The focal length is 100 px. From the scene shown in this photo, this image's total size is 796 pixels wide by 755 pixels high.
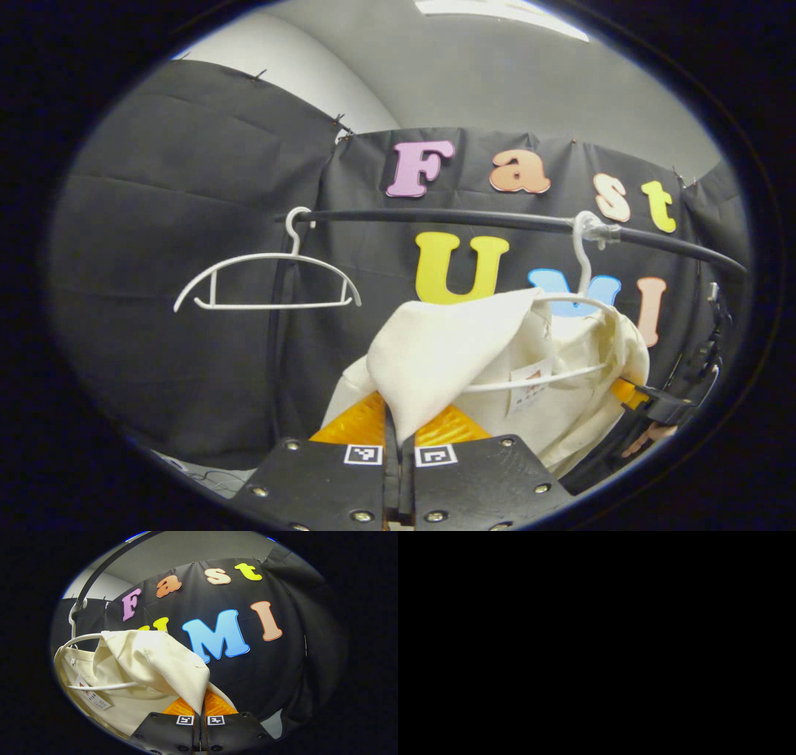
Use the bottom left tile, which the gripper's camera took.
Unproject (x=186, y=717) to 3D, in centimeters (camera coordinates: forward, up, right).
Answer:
(6.3, -6.9, -1.1)

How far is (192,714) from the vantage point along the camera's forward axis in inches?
2.86

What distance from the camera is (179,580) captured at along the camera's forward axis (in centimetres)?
61.6

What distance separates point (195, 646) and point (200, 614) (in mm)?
226

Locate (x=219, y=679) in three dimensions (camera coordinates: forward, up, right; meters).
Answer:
(0.582, -0.242, 0.124)

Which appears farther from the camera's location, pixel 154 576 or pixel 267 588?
pixel 154 576

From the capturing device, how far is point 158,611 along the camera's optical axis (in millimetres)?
638

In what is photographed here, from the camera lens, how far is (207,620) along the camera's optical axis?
573 mm

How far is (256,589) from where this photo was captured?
52.8 cm

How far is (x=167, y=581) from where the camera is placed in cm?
63.2

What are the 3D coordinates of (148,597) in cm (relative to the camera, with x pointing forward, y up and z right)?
(65.2, 44.6, -42.3)

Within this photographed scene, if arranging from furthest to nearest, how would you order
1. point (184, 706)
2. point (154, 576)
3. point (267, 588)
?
point (154, 576) → point (267, 588) → point (184, 706)

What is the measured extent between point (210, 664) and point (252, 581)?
76.0cm

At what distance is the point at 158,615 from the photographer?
25.06 inches

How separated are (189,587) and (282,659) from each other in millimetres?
888

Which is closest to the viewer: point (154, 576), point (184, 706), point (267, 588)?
point (184, 706)

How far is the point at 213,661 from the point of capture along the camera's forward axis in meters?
0.576

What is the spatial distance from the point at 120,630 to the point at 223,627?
872mm

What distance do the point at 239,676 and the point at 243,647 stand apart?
8.27 inches

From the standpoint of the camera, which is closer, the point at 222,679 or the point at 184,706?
the point at 184,706

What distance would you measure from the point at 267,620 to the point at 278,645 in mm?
212

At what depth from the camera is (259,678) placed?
22.07 inches

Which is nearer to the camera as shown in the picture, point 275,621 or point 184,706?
point 184,706
